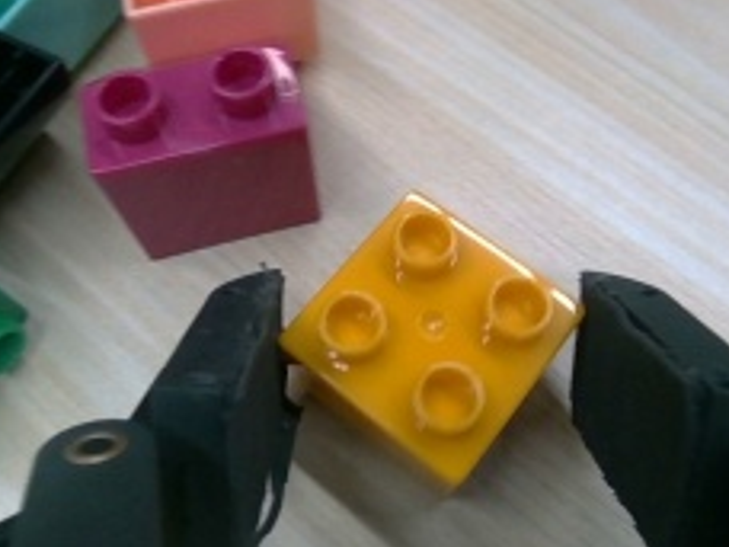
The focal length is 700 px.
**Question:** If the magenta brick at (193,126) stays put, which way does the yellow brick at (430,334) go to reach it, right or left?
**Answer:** left

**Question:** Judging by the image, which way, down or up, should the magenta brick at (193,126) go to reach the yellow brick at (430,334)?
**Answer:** down

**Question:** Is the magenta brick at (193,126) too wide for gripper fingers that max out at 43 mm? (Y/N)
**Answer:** N

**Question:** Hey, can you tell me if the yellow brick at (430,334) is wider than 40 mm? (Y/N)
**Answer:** N

